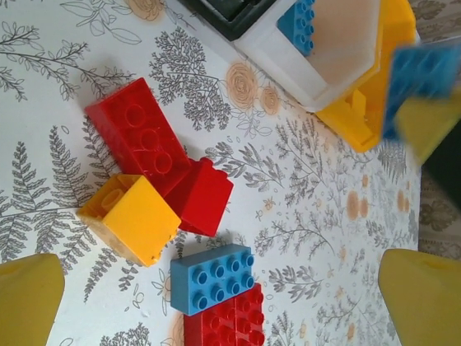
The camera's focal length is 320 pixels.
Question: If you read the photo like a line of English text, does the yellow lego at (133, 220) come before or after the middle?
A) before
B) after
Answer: A)

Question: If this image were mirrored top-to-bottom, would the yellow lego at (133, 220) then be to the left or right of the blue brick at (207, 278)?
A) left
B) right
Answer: A)

